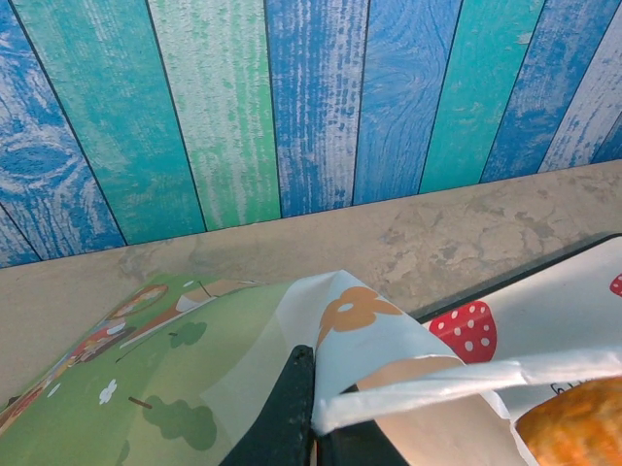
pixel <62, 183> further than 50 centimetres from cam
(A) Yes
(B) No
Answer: B
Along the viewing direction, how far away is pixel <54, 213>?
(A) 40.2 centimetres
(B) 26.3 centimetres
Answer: A
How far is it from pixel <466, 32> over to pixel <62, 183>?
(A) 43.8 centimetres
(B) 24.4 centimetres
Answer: A
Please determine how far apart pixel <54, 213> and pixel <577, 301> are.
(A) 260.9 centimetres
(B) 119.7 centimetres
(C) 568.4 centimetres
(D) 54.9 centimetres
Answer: D
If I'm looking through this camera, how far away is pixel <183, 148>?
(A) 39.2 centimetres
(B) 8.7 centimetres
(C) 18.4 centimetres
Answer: A
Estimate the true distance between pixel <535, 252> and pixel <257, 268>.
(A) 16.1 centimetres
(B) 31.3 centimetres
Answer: B
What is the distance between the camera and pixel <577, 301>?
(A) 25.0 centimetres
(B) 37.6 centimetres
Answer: B
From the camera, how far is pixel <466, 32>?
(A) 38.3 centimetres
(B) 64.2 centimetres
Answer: A
